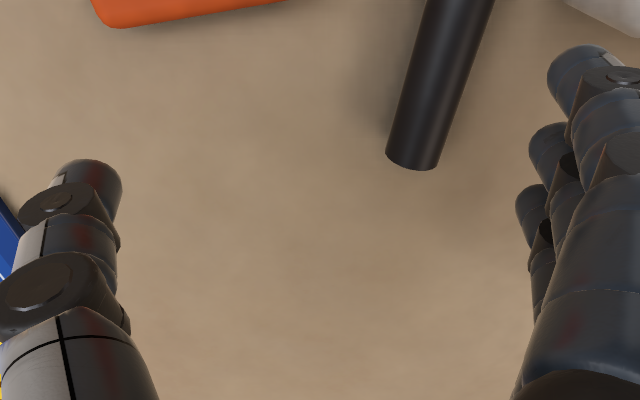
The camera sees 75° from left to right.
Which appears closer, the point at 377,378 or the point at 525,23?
the point at 525,23

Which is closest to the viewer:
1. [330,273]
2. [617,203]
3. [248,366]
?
[617,203]

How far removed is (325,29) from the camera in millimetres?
193

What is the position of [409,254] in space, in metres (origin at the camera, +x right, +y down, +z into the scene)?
(0.060, 0.036, 0.281)

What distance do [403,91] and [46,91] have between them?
0.18 meters

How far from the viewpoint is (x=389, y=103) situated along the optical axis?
215 mm

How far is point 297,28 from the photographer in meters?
0.19

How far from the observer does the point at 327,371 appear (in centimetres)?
36.7

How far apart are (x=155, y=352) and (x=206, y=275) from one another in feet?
0.36

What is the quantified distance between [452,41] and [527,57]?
2.17 inches

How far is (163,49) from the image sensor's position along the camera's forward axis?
198 millimetres

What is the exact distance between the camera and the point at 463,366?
363mm

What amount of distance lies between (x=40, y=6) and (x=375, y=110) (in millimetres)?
161

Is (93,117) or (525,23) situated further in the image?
(93,117)

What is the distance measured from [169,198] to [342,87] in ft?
0.40

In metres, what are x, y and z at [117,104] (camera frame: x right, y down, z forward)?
(-0.104, -0.049, 0.215)

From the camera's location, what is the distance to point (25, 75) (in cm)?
20.6

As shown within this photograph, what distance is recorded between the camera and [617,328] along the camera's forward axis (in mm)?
44

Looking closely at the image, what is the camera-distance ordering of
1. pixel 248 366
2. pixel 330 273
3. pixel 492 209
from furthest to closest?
1. pixel 248 366
2. pixel 330 273
3. pixel 492 209

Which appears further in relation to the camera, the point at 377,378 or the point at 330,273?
the point at 377,378

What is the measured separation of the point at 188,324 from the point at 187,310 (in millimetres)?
17

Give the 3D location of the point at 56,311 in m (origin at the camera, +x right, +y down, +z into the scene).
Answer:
(-0.051, 0.022, 0.082)

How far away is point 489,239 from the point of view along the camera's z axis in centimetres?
27.3
